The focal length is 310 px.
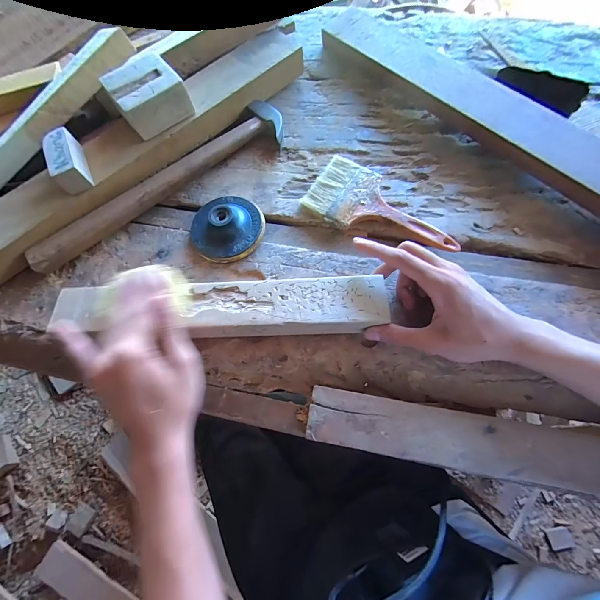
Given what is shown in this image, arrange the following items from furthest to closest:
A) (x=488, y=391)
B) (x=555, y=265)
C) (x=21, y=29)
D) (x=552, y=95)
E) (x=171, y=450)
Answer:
(x=21, y=29) → (x=552, y=95) → (x=555, y=265) → (x=488, y=391) → (x=171, y=450)

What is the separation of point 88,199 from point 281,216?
0.759 ft

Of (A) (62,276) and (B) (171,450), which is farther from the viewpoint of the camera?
(A) (62,276)

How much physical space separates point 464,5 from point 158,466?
1.732 m

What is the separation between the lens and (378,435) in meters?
0.284

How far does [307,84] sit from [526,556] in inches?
26.46

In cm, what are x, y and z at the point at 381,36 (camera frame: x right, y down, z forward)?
(11.8, -38.3, 44.8)

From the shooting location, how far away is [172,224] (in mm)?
403

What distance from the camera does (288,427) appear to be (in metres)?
0.319

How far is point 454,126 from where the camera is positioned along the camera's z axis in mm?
417

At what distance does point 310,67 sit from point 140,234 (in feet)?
1.203

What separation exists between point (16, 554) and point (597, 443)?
1.370m

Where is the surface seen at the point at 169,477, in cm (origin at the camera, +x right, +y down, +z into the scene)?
(-11.1, 15.1, 26.2)

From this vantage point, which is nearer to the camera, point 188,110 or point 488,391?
point 488,391

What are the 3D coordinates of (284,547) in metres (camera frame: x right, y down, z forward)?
(-0.020, 0.327, 0.407)

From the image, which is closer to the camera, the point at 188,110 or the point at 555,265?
the point at 555,265

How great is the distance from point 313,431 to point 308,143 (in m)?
0.374

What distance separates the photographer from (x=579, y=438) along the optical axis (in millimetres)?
273

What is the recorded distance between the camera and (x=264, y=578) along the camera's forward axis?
401 mm

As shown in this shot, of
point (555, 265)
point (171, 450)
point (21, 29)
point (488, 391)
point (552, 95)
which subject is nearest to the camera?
point (171, 450)

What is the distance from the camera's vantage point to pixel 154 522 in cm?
24.9

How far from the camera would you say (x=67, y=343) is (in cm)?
28.7

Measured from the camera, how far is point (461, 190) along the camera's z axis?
1.258ft
